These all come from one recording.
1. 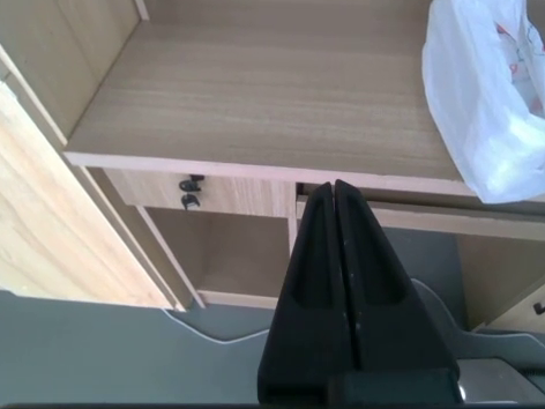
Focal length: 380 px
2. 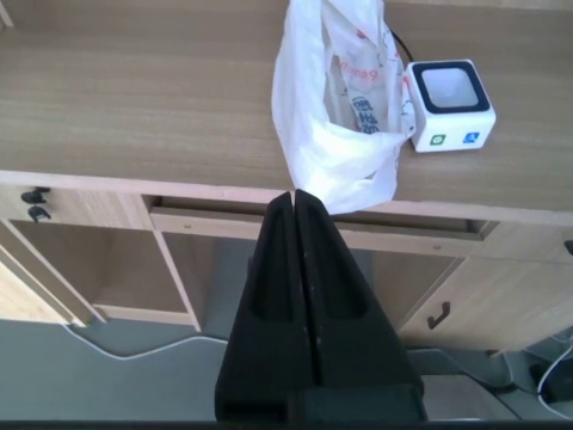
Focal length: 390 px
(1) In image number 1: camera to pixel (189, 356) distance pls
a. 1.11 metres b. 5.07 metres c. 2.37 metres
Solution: a
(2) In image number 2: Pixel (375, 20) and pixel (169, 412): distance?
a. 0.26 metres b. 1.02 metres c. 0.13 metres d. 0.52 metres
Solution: b
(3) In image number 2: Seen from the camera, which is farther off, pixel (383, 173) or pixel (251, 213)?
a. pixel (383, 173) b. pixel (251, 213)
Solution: b
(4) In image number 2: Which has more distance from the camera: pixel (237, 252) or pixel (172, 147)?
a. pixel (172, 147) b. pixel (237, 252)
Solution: b
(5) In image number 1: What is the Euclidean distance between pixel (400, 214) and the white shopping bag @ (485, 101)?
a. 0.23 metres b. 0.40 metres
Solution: a
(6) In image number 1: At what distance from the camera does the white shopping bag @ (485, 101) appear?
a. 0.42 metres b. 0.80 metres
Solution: a
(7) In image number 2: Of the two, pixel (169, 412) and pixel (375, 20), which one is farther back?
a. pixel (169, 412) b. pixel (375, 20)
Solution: a
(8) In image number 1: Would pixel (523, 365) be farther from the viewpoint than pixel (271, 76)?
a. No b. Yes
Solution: b
